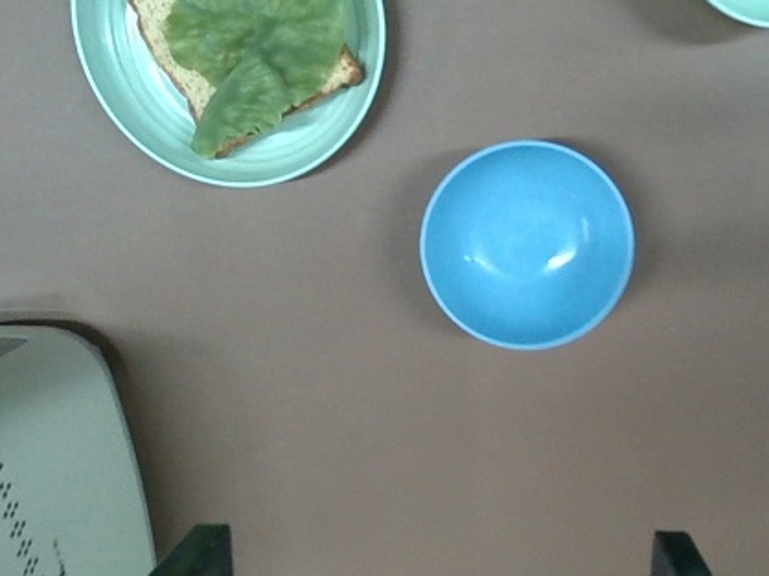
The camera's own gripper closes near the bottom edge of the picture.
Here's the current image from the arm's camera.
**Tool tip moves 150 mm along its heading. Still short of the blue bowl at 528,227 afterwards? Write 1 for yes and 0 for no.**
1

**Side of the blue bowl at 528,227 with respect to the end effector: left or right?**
Right

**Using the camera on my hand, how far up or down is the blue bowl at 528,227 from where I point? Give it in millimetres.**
83 mm up

